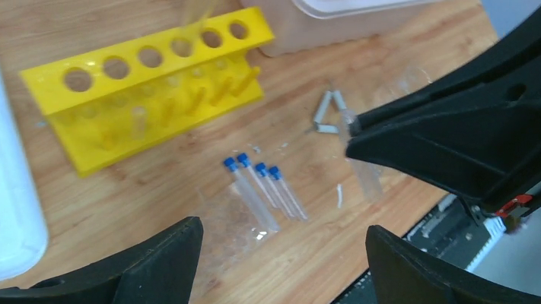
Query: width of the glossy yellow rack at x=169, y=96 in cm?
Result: 10.8 centimetres
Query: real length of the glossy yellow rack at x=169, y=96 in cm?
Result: 24.1 centimetres
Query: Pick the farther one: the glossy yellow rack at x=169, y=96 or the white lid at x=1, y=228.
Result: the glossy yellow rack
